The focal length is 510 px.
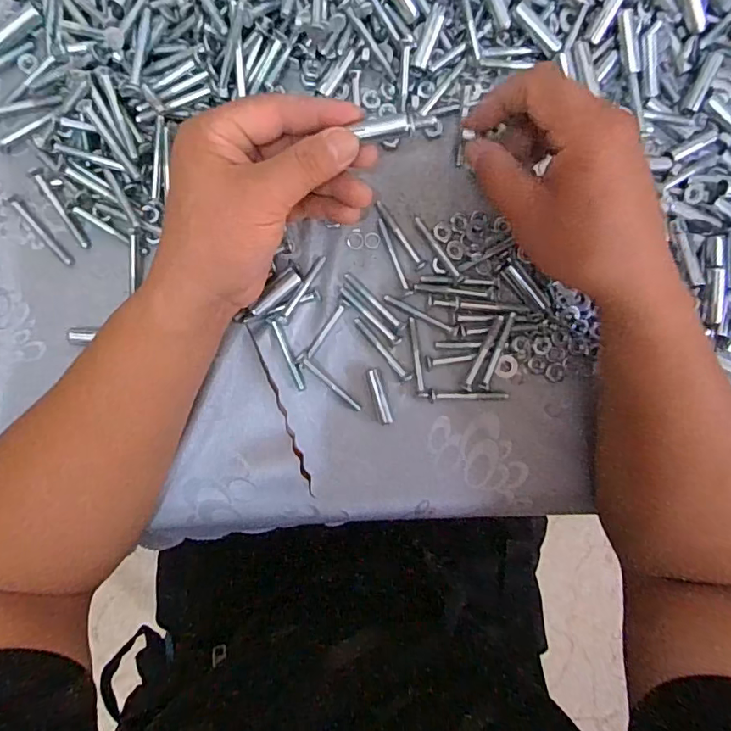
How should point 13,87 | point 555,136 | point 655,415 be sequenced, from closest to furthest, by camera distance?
point 555,136, point 655,415, point 13,87

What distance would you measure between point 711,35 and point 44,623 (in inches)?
22.16

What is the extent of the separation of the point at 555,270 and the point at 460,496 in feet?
0.56

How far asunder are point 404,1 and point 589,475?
34.7cm

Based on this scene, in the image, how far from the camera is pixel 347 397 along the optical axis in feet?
1.16

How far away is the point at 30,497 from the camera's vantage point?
0.27 m

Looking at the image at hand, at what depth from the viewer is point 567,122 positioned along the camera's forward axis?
0.827 feet

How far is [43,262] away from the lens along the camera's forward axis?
341 millimetres

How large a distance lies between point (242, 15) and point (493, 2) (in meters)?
0.16

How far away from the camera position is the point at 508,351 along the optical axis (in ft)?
1.18

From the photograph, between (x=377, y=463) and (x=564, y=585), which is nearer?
(x=377, y=463)

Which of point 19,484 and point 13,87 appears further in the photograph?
point 13,87

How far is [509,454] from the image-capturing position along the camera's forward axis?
1.199ft

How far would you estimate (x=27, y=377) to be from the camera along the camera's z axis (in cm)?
34.0

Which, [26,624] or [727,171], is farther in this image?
[727,171]

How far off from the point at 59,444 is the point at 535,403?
0.991ft

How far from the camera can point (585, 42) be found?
347 mm

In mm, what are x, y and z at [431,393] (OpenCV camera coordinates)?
(46, 19, 353)

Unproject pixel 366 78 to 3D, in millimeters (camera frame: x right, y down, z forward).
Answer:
(1, -197, 350)

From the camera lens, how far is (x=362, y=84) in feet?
1.15

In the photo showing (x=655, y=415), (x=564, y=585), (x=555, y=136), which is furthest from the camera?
(x=564, y=585)

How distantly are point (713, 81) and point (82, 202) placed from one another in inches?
17.73

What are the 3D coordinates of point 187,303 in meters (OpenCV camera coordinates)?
(-0.092, -0.032, 0.264)
